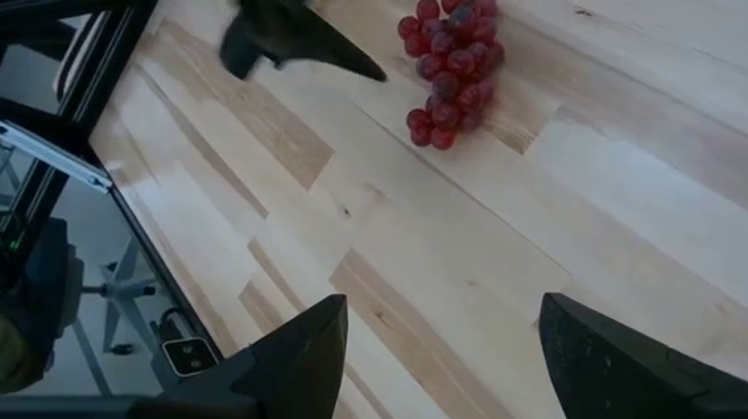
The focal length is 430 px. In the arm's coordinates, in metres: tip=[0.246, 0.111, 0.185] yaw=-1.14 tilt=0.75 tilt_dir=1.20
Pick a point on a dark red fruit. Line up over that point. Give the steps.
Dark red fruit: pixel (408, 25)
Going straight down, the gripper lands at: (592, 311)
Offset right in the image: about -0.111 m
Offset up in the image: about 0.214 m
Image right, in the arm's axes = (cos(yaw), sin(yaw)) = (cos(-1.14), sin(-1.14)) = (0.418, -0.909)
Image up, in the arm's axes = (-sin(yaw), cos(yaw)) = (0.909, 0.418)
Move = offset right * image right + offset up * image up = -0.111 * (0.418, -0.909) + 0.214 * (0.909, 0.418) = (0.148, 0.190) m
Target = tip + move = (0.246, 0.111) + (0.148, 0.190) = (0.394, 0.301) m
Distance to move = sqrt(0.148^2 + 0.190^2) = 0.241 m
Lined up to begin with (within 0.02 m)? 0.241 >= 0.02, so no
